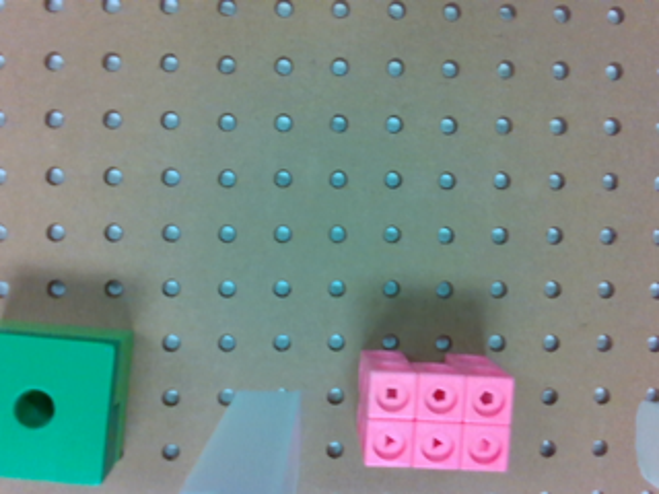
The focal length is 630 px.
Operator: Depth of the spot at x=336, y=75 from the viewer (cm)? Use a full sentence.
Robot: Relative to the camera, the spot at x=336, y=75 sits at a depth of 28.8 centimetres.
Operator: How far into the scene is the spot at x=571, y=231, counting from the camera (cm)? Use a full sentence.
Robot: Seen from the camera, the spot at x=571, y=231 lies at a depth of 29.7 centimetres.
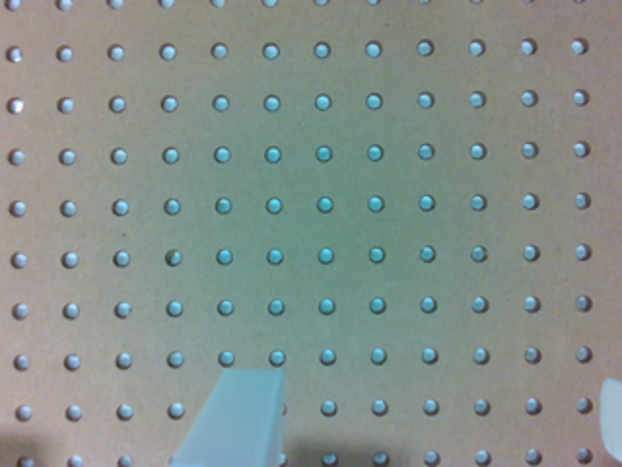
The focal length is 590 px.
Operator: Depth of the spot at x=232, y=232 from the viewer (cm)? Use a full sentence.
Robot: Relative to the camera, the spot at x=232, y=232 sits at a depth of 29.8 centimetres.
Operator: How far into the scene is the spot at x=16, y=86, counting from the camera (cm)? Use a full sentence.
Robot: Seen from the camera, the spot at x=16, y=86 lies at a depth of 29.7 centimetres.
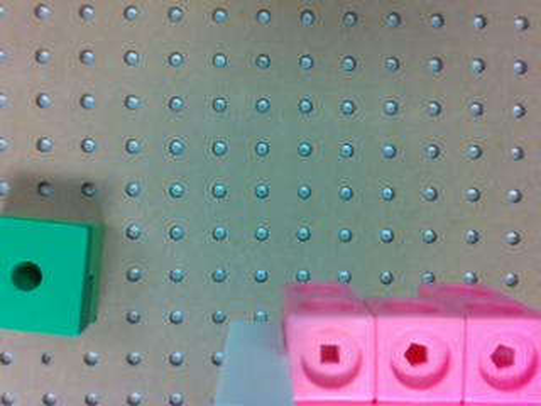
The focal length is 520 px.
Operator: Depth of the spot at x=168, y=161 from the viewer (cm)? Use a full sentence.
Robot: Relative to the camera, the spot at x=168, y=161 sits at a depth of 30.6 centimetres.
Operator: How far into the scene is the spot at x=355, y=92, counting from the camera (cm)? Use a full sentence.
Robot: Seen from the camera, the spot at x=355, y=92 lies at a depth of 30.7 centimetres.
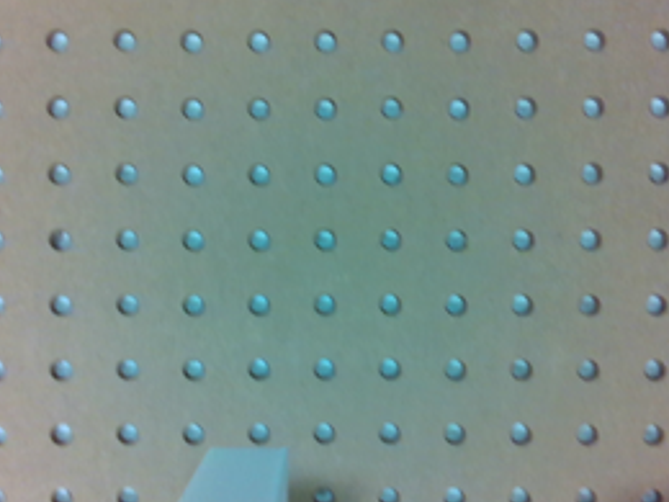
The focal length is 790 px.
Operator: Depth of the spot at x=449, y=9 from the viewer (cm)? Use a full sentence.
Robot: Relative to the camera, the spot at x=449, y=9 sits at a depth of 30.4 centimetres.
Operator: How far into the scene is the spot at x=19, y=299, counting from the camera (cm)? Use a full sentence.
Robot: Seen from the camera, the spot at x=19, y=299 lies at a depth of 30.4 centimetres.
